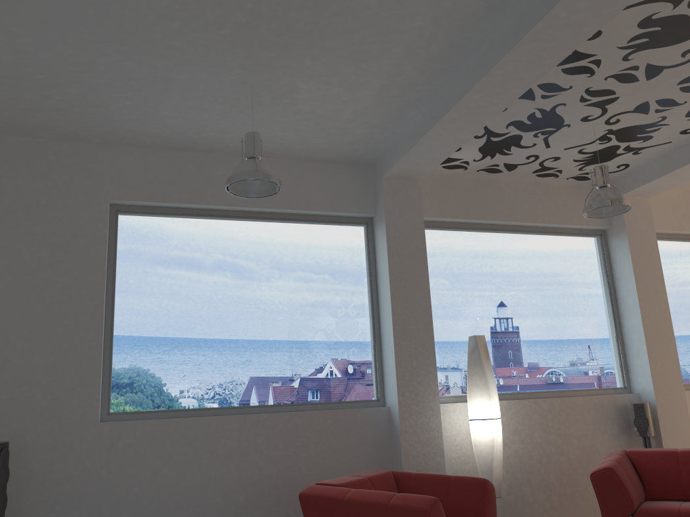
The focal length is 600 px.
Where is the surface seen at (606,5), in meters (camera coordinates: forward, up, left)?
(3.33, 1.40, -1.44)

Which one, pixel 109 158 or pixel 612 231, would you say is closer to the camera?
pixel 109 158

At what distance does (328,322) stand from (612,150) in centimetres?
321

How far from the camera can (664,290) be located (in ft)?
21.1

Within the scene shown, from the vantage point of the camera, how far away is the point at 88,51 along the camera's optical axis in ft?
12.6

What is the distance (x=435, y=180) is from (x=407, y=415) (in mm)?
2366

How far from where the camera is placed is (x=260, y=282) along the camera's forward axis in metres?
5.40

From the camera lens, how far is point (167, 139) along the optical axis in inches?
201

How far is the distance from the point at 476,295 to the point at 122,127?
3645mm

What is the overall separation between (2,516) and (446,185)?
464 cm

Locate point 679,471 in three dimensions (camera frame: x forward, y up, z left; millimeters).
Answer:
(4828, -1716, -2685)

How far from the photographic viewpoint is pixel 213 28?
3676 mm

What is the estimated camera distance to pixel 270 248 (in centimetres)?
551

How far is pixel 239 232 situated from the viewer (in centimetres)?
545

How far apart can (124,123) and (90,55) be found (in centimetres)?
95

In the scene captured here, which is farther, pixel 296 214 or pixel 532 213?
pixel 532 213

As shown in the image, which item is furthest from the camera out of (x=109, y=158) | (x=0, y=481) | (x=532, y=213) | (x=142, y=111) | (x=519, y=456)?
(x=532, y=213)

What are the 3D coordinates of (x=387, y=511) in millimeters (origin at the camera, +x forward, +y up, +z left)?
(3509, -1480, -245)

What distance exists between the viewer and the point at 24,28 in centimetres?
357

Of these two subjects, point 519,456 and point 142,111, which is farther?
point 519,456

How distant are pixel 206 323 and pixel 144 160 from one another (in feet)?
4.95

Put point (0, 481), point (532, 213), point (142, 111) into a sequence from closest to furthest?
1. point (0, 481)
2. point (142, 111)
3. point (532, 213)

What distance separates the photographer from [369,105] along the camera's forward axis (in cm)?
471
